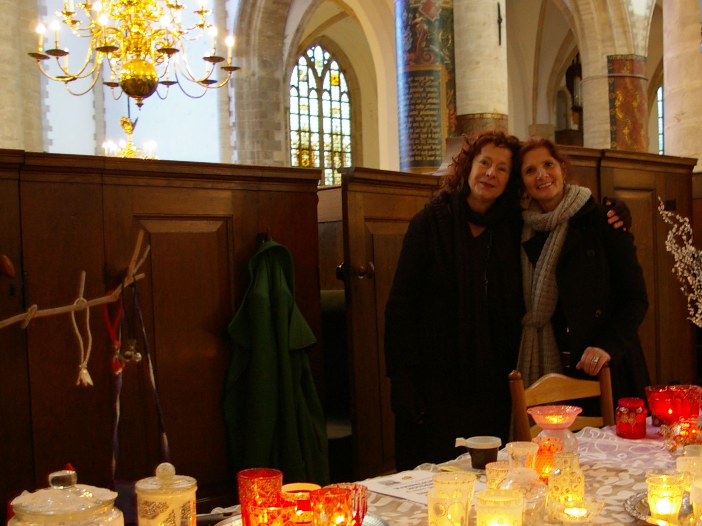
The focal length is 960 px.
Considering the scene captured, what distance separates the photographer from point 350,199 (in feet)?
13.8

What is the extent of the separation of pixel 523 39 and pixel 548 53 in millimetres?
553

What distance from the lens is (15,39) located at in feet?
30.1

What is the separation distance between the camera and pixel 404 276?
3.14 meters

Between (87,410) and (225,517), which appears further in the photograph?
(87,410)

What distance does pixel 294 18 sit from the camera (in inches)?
598

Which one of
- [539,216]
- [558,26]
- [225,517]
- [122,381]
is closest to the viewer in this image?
[225,517]

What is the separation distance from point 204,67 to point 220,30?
2.72 ft

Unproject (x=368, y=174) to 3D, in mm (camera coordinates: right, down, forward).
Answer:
(83, -385, 4263)

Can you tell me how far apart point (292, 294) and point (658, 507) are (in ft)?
8.00

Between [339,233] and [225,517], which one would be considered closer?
[225,517]

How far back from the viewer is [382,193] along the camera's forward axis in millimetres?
4373

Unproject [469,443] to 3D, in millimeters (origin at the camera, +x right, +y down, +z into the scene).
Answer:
(254, 389, 2035)

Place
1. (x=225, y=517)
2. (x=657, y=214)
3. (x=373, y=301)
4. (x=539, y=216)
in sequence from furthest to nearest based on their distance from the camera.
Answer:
(x=657, y=214), (x=373, y=301), (x=539, y=216), (x=225, y=517)

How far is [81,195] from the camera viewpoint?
3.58 metres

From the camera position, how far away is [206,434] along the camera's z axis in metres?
3.80

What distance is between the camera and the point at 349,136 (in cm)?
1941

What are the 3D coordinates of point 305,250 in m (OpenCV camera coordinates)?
(-0.18, -0.05, 4.13)

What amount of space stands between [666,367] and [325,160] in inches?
569

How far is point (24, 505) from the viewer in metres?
1.32

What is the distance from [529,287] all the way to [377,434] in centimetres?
156

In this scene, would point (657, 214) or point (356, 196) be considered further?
point (657, 214)

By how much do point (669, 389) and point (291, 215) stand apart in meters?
2.12
